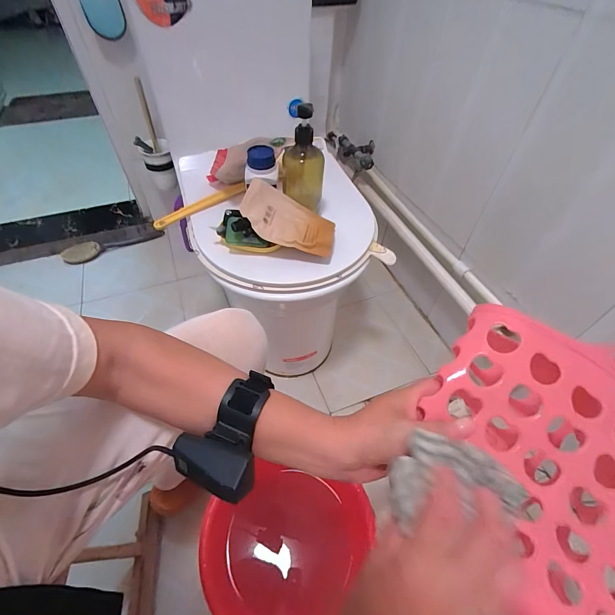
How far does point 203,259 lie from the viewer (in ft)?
1.93

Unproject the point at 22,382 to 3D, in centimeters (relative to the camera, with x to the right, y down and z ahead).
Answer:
(-19.7, 5.1, 22.4)

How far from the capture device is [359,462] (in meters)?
0.27

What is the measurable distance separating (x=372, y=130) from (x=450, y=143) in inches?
10.79

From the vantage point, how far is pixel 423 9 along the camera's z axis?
2.383ft

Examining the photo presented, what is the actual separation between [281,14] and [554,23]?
0.58 meters

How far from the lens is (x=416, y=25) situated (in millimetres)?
768

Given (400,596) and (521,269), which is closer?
(400,596)

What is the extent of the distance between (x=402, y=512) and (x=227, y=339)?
0.808 feet

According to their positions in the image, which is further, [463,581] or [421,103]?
[421,103]

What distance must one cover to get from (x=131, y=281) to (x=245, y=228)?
0.74 m

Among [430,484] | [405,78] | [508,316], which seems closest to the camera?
[430,484]

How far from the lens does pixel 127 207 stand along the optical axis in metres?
1.21

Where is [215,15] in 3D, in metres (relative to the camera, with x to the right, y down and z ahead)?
(-0.197, -0.627, 0.677)

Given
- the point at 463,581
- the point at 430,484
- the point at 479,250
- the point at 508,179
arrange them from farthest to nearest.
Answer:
the point at 479,250, the point at 508,179, the point at 430,484, the point at 463,581

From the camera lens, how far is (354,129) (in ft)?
3.94

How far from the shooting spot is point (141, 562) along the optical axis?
624 mm

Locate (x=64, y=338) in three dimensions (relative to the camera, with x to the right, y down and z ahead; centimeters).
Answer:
(-18.9, 2.4, 25.1)

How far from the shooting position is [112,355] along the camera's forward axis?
292mm

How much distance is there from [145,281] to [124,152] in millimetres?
407

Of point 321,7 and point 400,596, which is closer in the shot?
point 400,596

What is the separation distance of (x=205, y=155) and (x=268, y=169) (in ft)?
0.81

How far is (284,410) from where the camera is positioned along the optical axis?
11.44 inches
